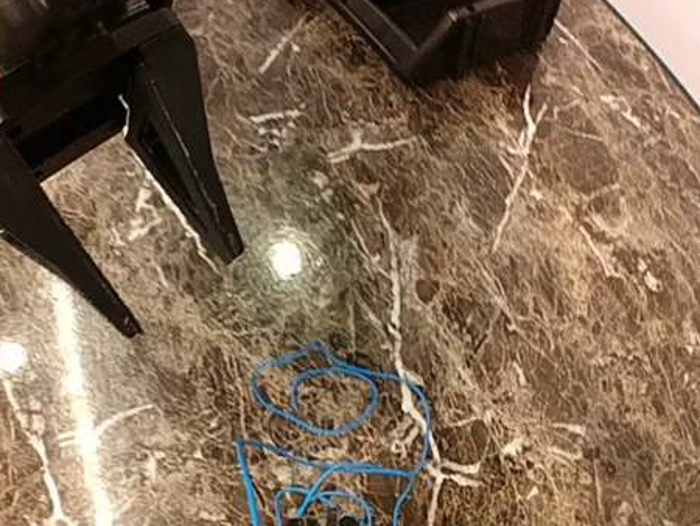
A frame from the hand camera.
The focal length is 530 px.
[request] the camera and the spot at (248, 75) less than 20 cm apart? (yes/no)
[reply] No.
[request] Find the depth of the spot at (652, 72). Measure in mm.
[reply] 448 mm.
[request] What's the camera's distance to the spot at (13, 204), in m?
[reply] 0.135 m.
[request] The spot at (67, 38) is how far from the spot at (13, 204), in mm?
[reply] 56 mm.
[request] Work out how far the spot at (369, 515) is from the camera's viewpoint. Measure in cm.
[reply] 28.2 cm.
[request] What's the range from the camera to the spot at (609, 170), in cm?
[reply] 39.2 cm.
